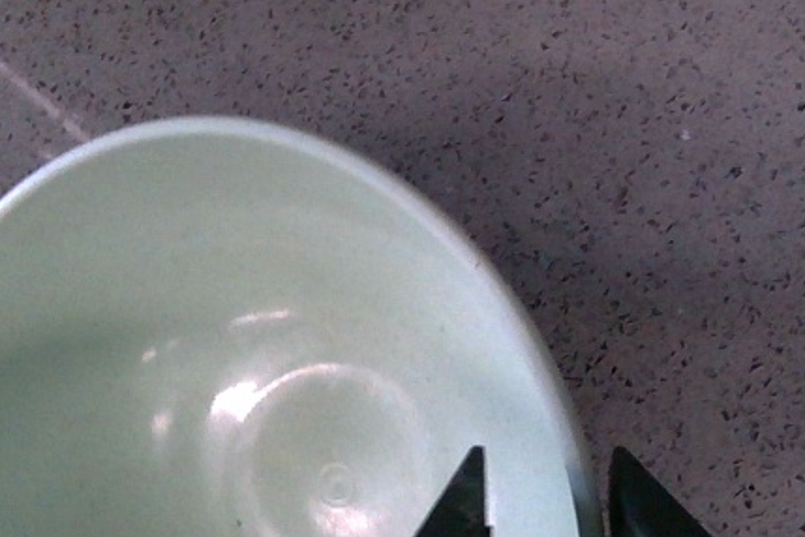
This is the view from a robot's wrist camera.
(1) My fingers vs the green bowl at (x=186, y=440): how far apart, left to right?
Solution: Left by 70 mm.
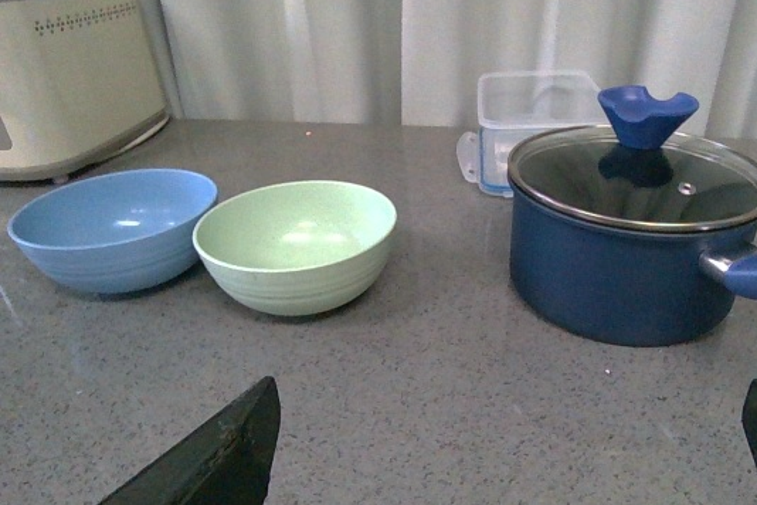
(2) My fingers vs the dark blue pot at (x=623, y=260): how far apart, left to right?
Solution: Right by 87 mm.
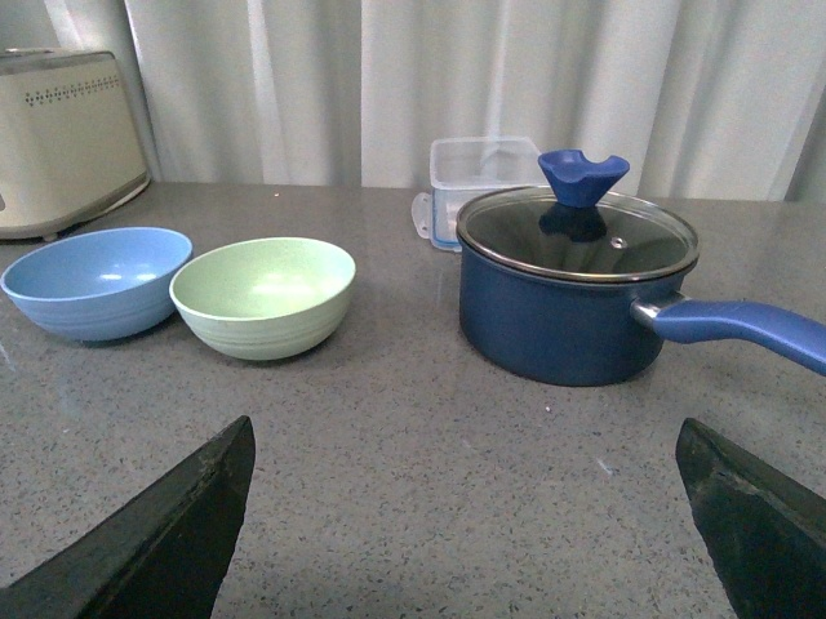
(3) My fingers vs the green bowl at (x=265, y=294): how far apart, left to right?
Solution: Left by 135 mm.
